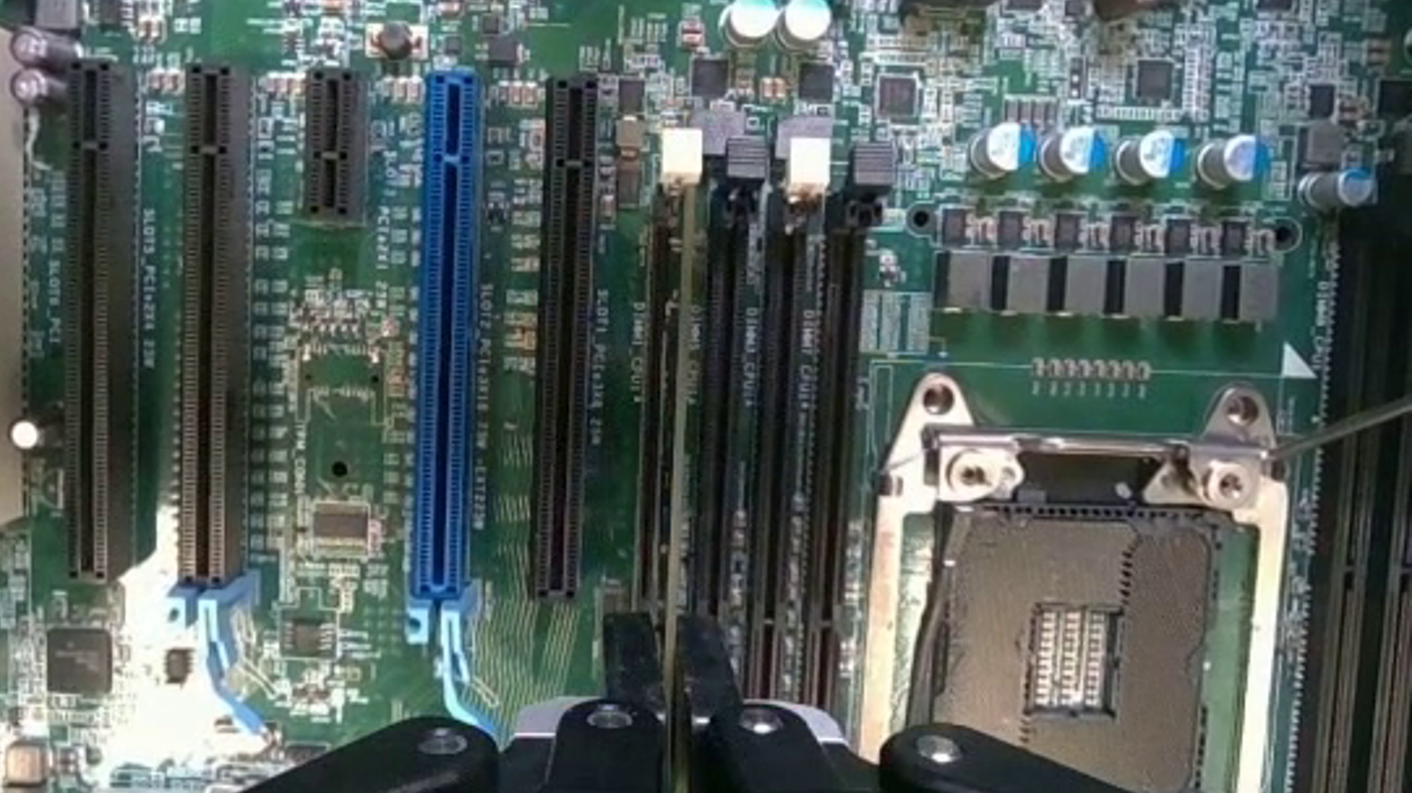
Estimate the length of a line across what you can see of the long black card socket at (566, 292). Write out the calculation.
Physical size ≈ 8.9 cm
Endpoints: (555, 596), (575, 80)
Size in pixels = √((575 − 555)² + (596 − 80)²) = 516 px
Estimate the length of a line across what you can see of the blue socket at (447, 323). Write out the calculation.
Physical size ≈ 9.0 cm
Endpoints: (439, 606), (455, 69)
Size in pixels = √((455 − 439)² + (606 − 69)²) = 537 px
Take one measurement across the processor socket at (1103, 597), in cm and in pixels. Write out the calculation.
Physical size ≈ 7.7 cm
Endpoints: (869, 579), (1278, 611)
Size in pixels = √((1278 − 869)² + (611 − 579)²) = 410 px
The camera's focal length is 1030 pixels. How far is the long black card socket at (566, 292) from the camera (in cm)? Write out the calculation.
Depth = focal length × physical size / size in pixels = 1030 × 8.9 / 516 = 17.8 cm
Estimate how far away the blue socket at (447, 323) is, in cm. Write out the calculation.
Depth = focal length × physical size / size in pixels = 1030 × 9.0 / 537 = 17.3 cm
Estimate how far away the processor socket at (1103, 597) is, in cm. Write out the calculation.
Depth = focal length × physical size / size in pixels = 1030 × 7.7 / 410 = 19.3 cm
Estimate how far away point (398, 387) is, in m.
0.183
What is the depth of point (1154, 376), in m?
0.184
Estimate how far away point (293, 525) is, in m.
0.184
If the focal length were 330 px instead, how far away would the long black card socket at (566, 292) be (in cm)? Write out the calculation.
Depth = focal length × physical size / size in pixels = 330 × 8.9 / 516 = 5.7 cm
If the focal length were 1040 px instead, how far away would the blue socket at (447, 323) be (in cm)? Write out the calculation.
Depth = focal length × physical size / size in pixels = 1040 × 9.0 / 537 = 17.4 cm
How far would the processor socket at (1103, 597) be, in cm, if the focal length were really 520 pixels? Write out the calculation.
Depth = focal length × physical size / size in pixels = 520 × 7.7 / 410 = 9.8 cm
